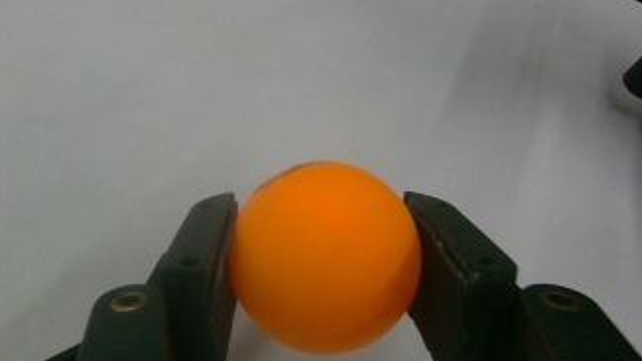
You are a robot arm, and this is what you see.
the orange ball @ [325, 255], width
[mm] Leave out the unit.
34
